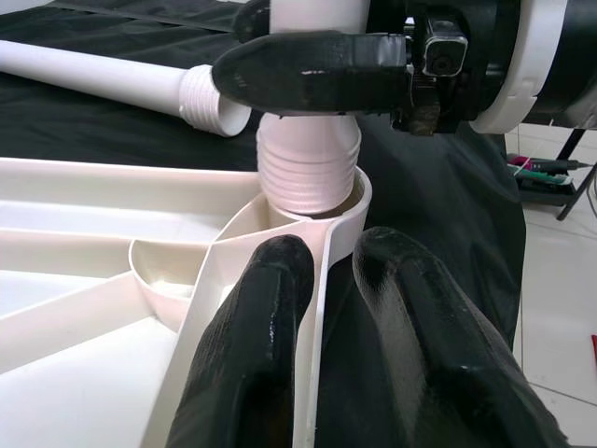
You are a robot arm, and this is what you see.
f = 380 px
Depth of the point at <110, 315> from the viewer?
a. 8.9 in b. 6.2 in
b
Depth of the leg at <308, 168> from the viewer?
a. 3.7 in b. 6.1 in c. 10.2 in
b
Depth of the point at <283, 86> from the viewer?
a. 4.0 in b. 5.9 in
a
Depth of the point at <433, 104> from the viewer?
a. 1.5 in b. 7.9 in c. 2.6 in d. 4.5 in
d
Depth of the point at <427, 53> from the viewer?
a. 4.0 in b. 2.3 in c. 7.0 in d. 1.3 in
a
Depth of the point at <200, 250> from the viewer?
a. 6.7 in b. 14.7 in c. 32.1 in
a
